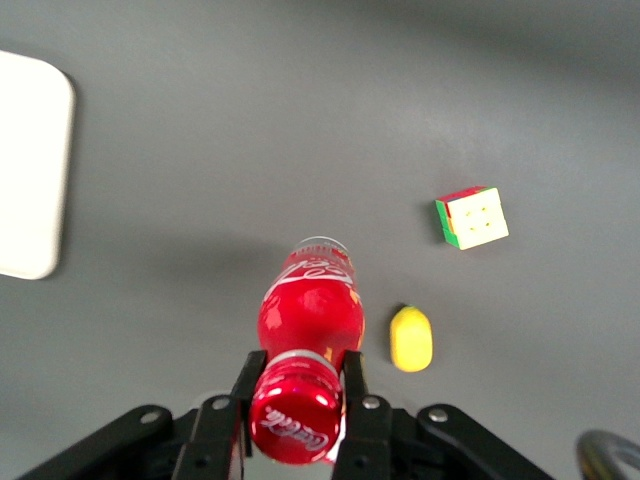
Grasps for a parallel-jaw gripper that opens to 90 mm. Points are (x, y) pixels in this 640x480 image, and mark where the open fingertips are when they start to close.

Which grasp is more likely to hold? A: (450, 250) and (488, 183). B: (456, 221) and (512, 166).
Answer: A

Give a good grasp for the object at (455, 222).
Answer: [[432, 227], [503, 202]]

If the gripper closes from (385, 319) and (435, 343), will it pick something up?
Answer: Yes

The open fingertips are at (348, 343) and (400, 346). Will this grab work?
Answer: No

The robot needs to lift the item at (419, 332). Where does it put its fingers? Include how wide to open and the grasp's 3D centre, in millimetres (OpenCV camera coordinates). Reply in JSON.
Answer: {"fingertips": [[382, 336], [433, 334]], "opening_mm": 66, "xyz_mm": [106, 121, 491]}

